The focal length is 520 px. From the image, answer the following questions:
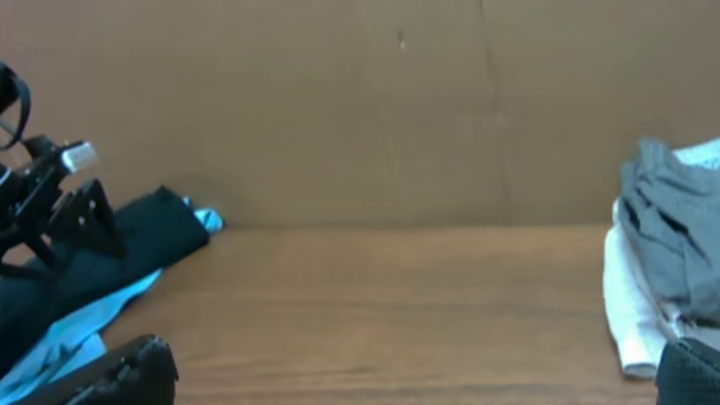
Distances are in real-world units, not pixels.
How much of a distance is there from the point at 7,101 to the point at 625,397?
1.943ft

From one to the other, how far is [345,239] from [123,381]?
636 mm

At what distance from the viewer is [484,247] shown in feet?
2.05

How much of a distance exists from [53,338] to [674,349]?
0.70 m

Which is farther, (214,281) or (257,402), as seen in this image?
(214,281)

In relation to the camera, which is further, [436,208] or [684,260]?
[436,208]

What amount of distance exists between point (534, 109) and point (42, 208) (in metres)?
0.51

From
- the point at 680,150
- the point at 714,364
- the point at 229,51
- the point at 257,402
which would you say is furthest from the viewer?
the point at 229,51

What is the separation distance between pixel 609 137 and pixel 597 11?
148 millimetres

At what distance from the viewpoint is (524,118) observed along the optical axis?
1.987ft

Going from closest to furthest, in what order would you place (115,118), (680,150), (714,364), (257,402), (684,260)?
(714,364), (684,260), (257,402), (680,150), (115,118)

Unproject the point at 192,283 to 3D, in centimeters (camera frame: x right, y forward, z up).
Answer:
(-21.7, 71.2, -10.5)

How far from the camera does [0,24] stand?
78.9cm

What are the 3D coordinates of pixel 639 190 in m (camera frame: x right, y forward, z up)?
(0.281, 0.492, 0.012)

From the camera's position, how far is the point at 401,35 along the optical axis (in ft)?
1.98

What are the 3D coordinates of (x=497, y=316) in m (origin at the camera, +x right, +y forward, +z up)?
(0.137, 0.510, -0.113)

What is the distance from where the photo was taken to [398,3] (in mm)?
586

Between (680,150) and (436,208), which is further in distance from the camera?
(436,208)

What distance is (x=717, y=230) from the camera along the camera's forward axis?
390mm

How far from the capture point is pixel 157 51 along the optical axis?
0.72 m

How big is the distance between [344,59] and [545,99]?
0.818 feet

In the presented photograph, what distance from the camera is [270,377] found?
51.4 centimetres

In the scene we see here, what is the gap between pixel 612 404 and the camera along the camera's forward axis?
0.39 metres
